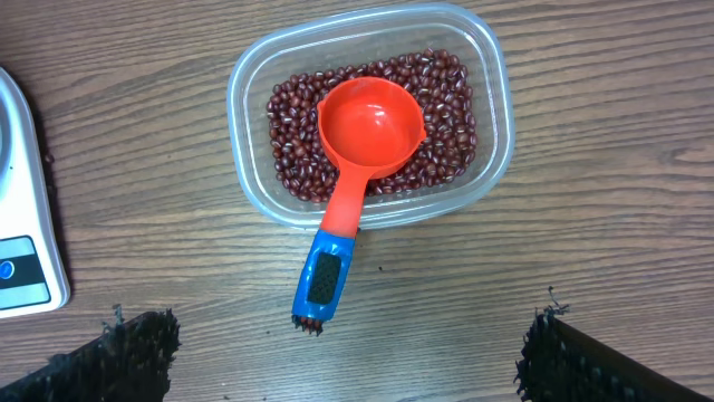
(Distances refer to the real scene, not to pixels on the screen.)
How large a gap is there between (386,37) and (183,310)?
10.06 inches

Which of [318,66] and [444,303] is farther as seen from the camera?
[444,303]

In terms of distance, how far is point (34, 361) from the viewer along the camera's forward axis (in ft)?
0.987

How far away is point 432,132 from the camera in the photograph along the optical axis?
238mm

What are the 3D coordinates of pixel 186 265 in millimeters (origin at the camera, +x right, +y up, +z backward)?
(-134, -53, -289)

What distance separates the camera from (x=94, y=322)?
29.6cm

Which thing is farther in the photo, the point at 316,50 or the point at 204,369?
the point at 204,369

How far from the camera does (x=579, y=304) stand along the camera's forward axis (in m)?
0.271

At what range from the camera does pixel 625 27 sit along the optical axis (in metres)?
0.262

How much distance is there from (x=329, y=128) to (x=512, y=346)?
0.213m

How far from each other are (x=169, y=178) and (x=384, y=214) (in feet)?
0.606

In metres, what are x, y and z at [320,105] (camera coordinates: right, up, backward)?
(-0.020, 0.057, -0.219)

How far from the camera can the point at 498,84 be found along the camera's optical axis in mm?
199

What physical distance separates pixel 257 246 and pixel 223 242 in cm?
2.7

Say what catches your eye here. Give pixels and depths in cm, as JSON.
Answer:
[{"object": "tub", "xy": [491, 134], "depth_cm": 20.8}, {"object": "scale", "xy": [22, 212], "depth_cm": 27.3}, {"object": "scoop", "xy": [368, 124], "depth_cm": 24.0}]

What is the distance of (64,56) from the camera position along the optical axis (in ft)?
0.953

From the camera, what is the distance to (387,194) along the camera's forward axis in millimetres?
250

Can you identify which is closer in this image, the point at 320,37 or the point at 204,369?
the point at 320,37
